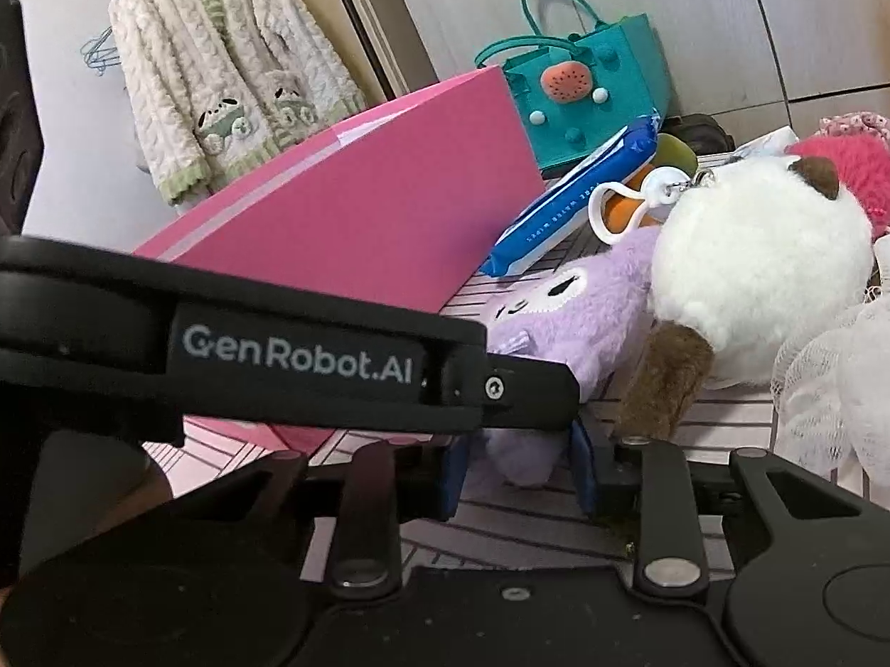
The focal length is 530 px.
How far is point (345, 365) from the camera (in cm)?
7.0
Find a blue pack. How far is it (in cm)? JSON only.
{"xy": [556, 214], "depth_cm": 27.7}
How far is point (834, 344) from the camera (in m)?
0.13
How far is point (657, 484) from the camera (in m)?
0.08
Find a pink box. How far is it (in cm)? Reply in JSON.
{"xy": [387, 207], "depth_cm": 27.6}
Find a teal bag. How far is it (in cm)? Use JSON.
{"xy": [576, 88], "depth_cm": 82.3}
